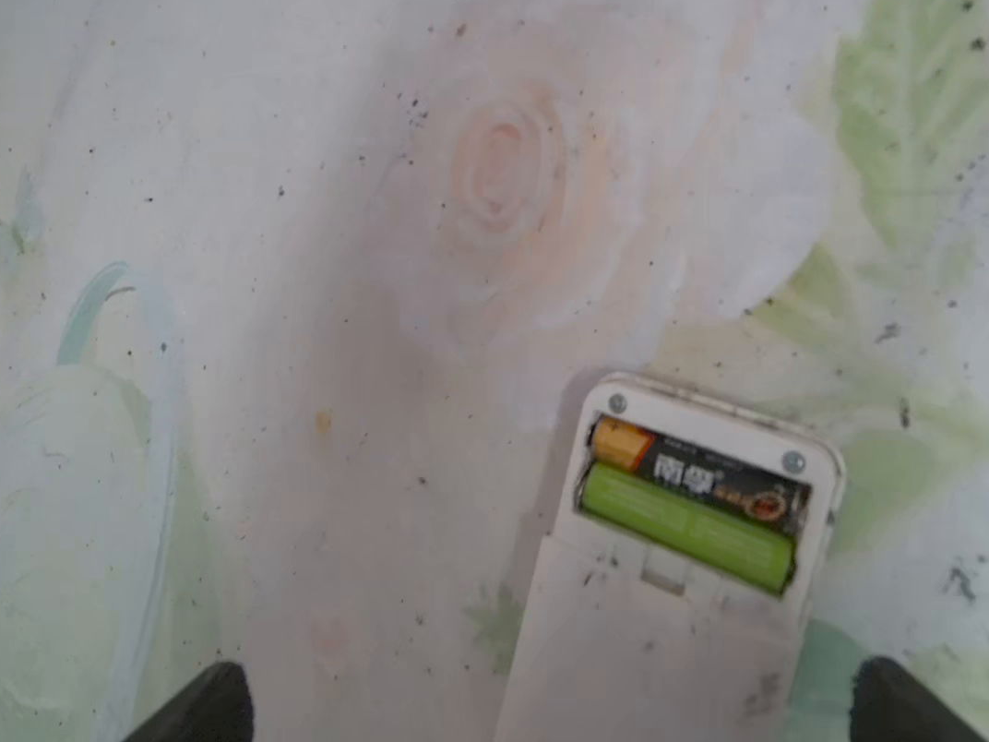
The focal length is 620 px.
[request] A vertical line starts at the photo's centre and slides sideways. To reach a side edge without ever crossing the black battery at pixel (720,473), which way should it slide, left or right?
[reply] left
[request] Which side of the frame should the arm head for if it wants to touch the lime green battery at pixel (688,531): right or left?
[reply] right
